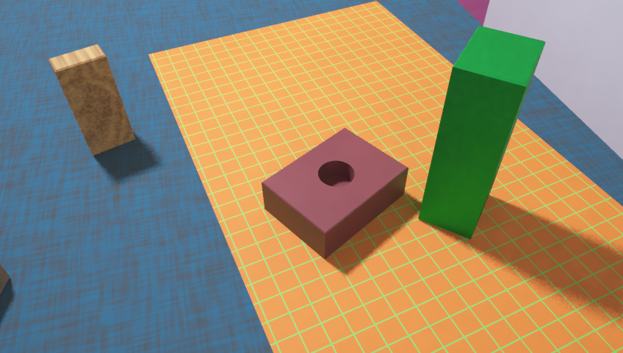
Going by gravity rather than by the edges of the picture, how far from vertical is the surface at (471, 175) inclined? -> 0 deg
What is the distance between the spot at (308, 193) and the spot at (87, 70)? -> 0.139 m
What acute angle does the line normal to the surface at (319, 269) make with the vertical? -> 0 deg
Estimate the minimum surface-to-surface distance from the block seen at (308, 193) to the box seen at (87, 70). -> 0.104 m
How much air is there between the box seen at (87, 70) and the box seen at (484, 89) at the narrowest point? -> 0.182 m
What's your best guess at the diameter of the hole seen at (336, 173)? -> 0.019 m
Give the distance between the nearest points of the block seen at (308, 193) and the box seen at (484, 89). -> 0.013 m
